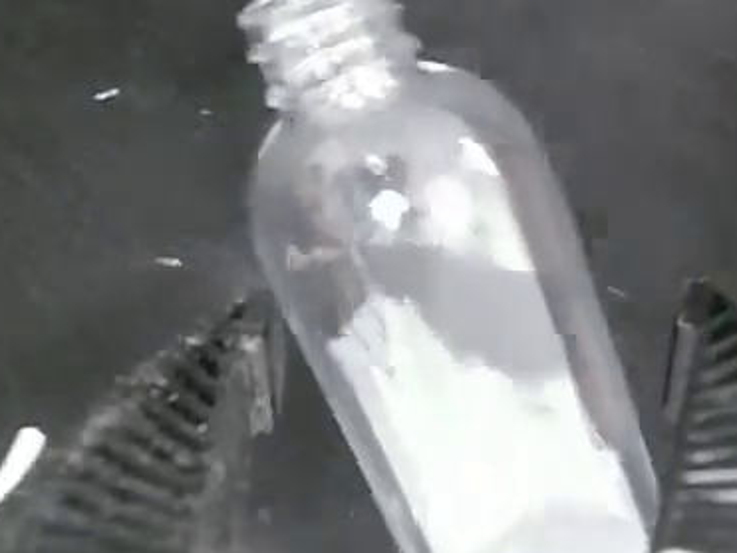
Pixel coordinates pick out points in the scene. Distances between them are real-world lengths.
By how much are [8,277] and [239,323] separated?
49 millimetres

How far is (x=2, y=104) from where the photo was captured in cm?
13.4

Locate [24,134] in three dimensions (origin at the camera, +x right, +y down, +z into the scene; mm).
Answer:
(-52, -22, 137)

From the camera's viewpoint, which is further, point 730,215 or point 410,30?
point 730,215

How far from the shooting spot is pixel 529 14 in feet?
0.450

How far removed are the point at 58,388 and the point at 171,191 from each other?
41 millimetres

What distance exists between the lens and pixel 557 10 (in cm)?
13.8

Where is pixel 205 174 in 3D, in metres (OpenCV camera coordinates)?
(-0.026, -0.016, 0.143)

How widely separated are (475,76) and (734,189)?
0.052 m

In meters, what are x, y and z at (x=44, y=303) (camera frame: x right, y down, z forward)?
(-0.053, 0.004, 0.150)

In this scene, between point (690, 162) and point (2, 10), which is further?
point (690, 162)

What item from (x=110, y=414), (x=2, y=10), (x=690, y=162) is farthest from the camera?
(x=690, y=162)

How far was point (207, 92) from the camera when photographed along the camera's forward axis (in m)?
0.137

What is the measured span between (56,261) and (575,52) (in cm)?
9.0

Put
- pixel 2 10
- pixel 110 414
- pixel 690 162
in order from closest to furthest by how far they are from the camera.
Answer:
1. pixel 110 414
2. pixel 2 10
3. pixel 690 162

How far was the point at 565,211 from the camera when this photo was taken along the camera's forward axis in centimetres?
15.2

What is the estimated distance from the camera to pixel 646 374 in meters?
0.169

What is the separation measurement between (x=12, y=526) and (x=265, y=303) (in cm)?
4.5

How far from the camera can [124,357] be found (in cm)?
15.6

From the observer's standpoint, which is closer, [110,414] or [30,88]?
[110,414]

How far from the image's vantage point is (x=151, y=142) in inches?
5.49

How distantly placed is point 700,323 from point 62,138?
9.6cm

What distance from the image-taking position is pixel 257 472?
0.169 m
